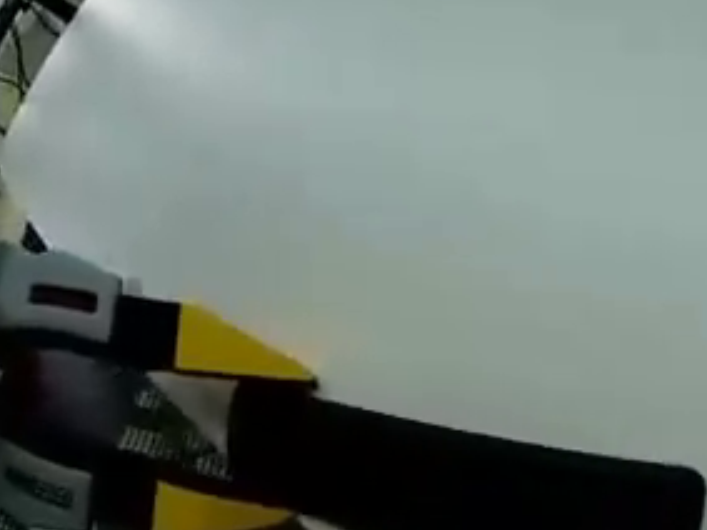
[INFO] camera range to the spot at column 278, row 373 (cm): 14
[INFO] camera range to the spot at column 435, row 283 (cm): 16
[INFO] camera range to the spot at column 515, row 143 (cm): 16
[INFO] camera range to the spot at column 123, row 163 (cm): 34
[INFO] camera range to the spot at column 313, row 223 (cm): 20
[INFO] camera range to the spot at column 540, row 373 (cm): 14
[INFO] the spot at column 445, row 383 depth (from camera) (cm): 15
